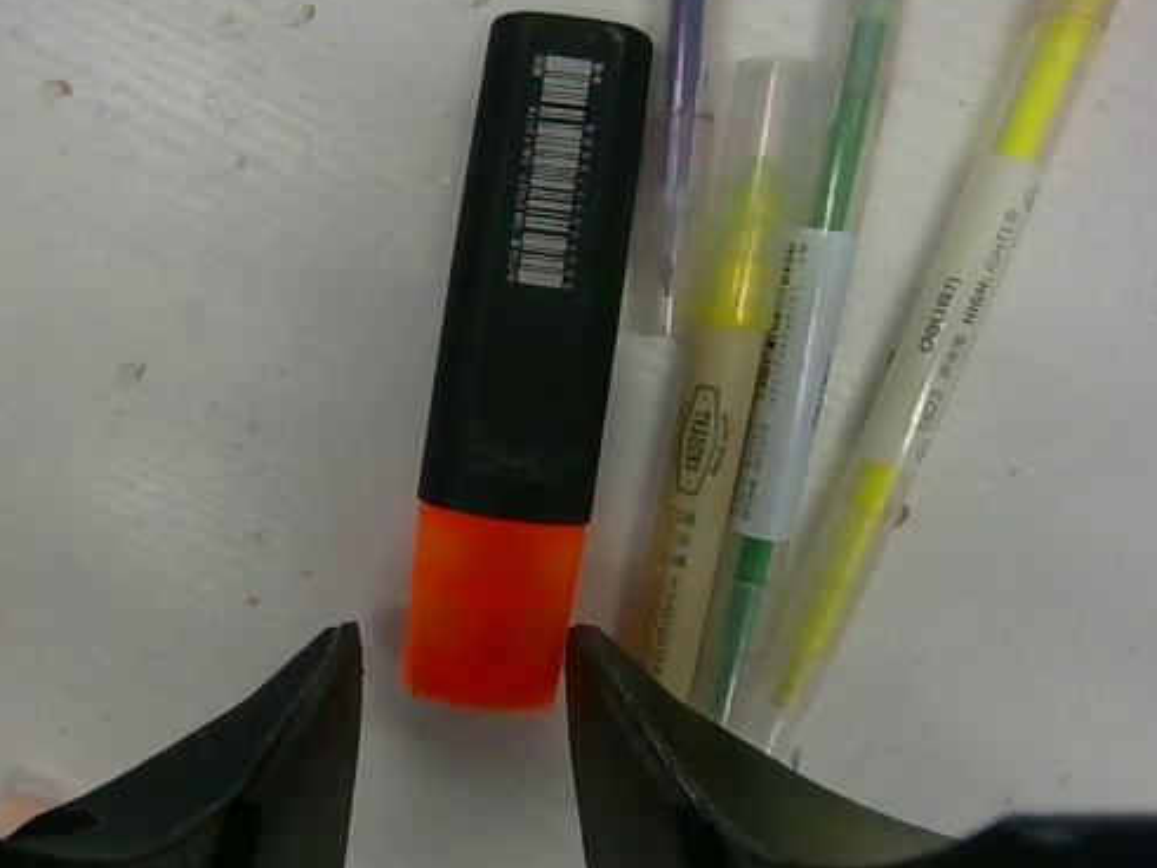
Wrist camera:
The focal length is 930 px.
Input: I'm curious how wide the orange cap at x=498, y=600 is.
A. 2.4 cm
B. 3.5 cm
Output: A. 2.4 cm
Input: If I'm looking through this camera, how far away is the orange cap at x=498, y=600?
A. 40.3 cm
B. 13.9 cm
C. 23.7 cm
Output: B. 13.9 cm
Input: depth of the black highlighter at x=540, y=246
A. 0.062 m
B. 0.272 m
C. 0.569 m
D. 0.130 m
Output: D. 0.130 m
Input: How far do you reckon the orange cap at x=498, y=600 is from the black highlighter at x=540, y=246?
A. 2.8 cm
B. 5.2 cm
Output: B. 5.2 cm
